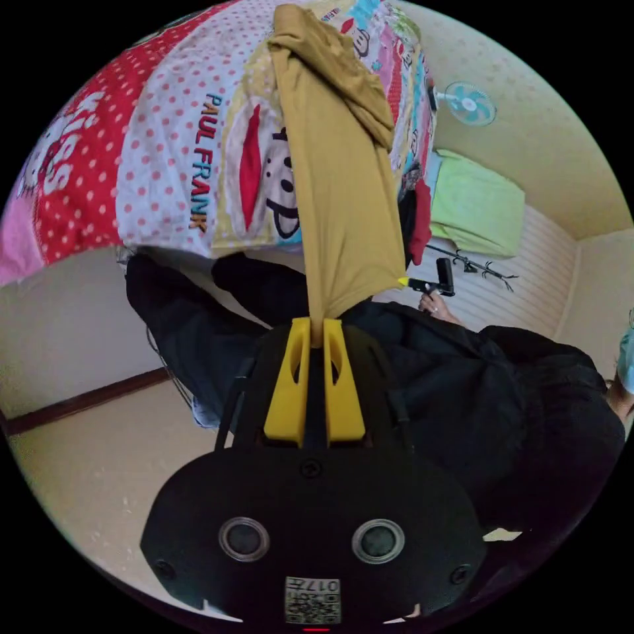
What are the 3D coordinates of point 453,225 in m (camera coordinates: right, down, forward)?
(1.287, -0.944, 1.387)

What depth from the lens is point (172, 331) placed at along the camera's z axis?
0.992 feet

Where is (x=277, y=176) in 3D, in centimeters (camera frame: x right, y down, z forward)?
(-5.5, -18.8, 19.1)

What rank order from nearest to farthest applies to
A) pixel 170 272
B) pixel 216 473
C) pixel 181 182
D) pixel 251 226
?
pixel 216 473, pixel 181 182, pixel 251 226, pixel 170 272

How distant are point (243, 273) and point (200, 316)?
287 millimetres

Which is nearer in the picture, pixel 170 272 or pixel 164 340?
pixel 164 340

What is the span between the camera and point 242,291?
1.814ft

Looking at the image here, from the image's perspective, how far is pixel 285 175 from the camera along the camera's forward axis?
199 millimetres

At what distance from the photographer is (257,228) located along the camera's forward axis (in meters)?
0.22

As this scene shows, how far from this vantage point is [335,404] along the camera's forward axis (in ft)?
0.23

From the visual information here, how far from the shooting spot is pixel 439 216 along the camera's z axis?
1.41m

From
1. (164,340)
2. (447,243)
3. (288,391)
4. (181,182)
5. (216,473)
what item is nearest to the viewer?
(216,473)

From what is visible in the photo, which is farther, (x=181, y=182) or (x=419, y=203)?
(x=419, y=203)

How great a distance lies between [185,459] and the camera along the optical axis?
386 mm

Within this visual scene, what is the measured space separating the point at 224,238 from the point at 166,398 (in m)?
0.72

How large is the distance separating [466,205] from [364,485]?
7.114ft

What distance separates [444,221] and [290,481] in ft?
6.87

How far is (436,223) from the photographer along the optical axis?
4.928ft

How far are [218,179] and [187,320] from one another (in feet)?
0.87

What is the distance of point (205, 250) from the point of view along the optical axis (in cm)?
19.5

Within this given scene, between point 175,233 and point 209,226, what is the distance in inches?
1.52

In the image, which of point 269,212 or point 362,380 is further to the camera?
point 269,212

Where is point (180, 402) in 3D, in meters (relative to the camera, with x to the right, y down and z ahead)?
(-0.542, 0.307, 0.562)
